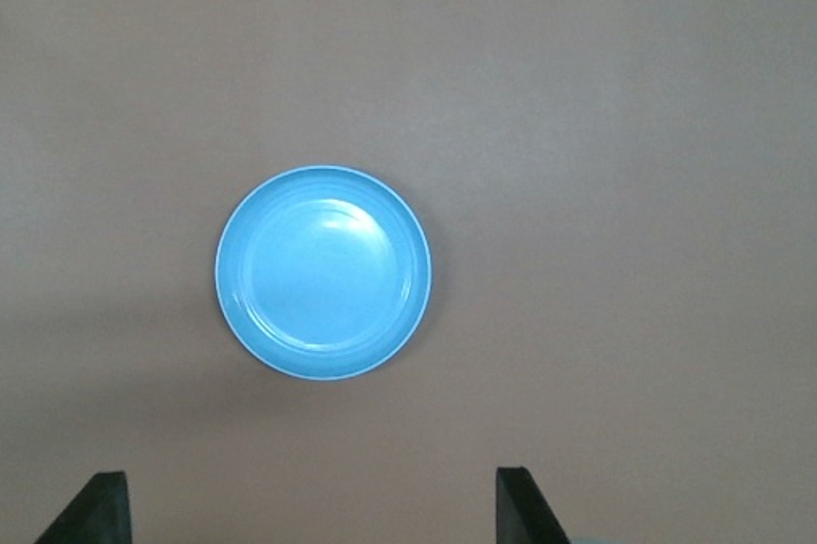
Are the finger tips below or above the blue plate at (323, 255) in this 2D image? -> Below.
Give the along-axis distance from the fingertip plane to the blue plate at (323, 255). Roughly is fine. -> Around 17 in.
